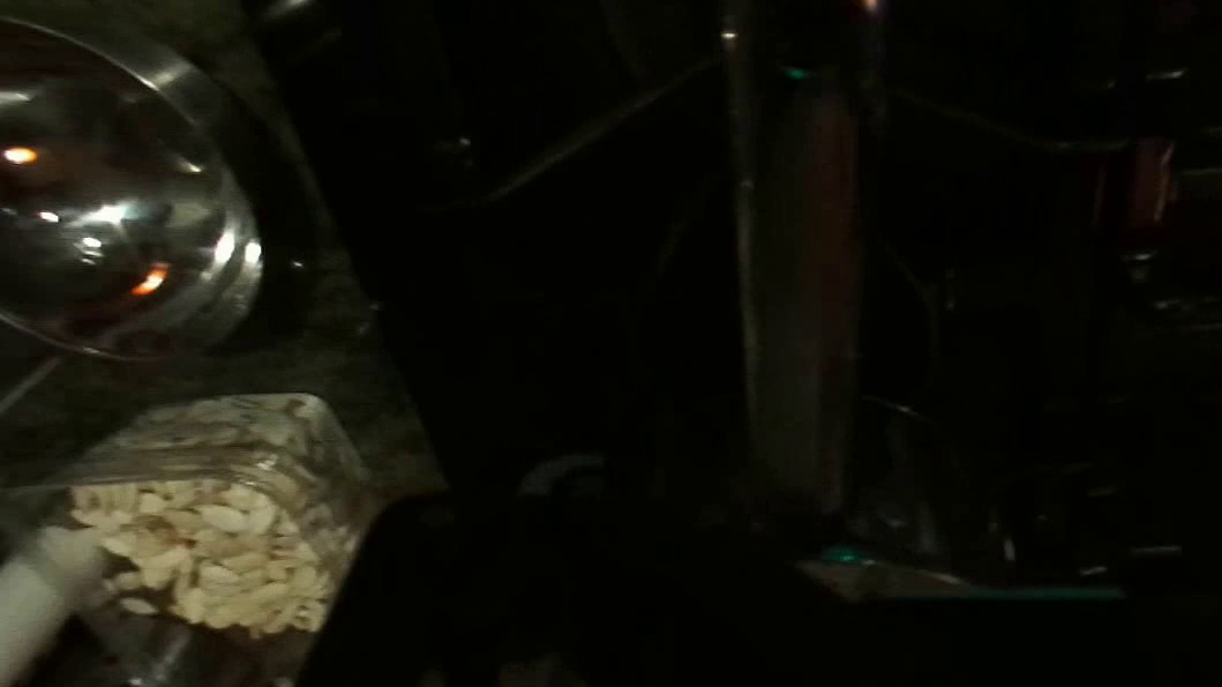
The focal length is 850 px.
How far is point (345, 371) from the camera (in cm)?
38.2
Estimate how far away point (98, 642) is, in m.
0.450
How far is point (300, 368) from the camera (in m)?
0.383
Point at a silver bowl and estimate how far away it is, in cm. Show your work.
Location: (126, 248)
Edges: (126, 39), (126, 358)
Span in the image = 358 - 39 = 319 px
Actual span: about 11.2 cm
Depth = focal length * actual span / span in the image = 850 * 11.2 / 319 = 29.8 cm
